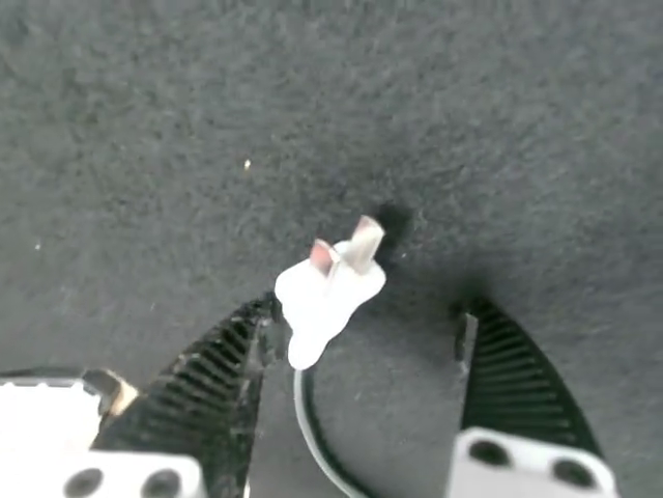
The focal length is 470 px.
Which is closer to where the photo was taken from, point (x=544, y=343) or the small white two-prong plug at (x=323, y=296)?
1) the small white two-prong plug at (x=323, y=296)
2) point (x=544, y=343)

1

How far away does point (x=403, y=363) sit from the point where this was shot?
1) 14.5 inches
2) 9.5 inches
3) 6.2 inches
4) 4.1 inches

3

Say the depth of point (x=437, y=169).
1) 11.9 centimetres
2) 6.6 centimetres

1

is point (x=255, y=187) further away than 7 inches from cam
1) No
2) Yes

1

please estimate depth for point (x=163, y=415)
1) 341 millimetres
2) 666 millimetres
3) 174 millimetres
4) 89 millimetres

4

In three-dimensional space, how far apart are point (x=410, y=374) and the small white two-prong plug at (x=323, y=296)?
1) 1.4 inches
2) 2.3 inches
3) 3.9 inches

2

